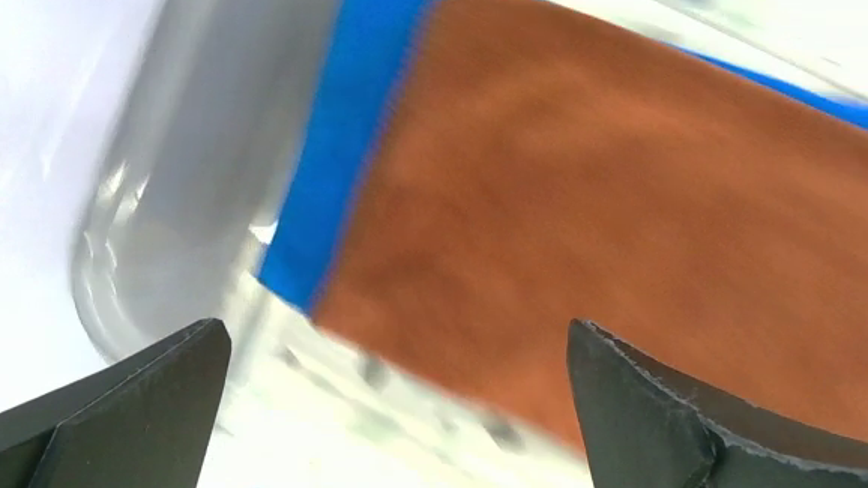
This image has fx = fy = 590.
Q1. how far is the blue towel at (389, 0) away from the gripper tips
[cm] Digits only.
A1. 16.9

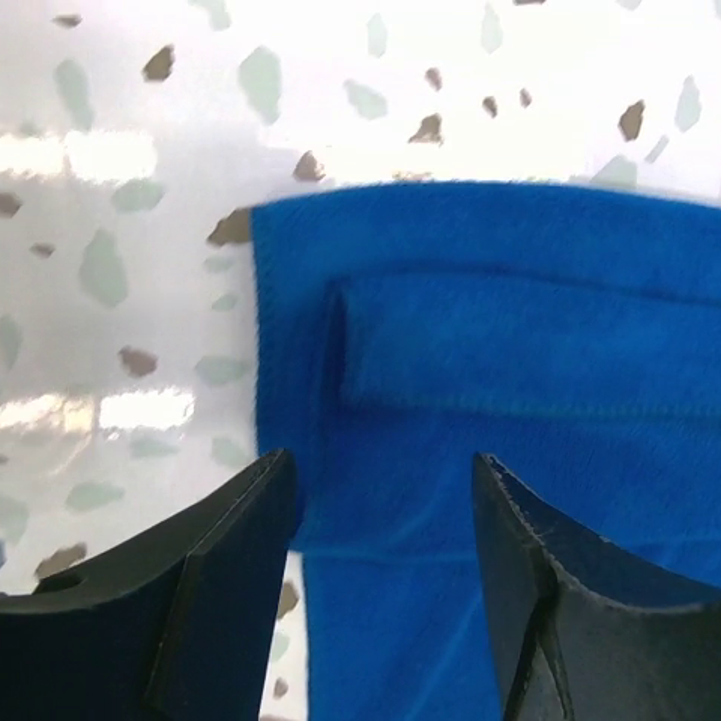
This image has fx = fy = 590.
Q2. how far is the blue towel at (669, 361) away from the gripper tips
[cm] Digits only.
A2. 11.9

